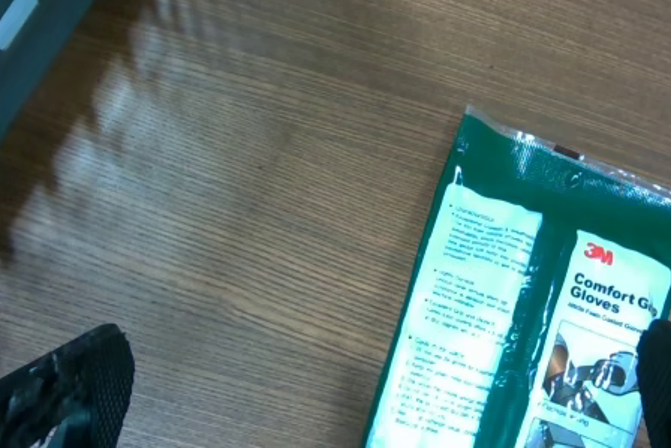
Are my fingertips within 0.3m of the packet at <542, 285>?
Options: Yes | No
Yes
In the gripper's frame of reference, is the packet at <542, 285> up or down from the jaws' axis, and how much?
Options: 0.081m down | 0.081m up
0.081m down
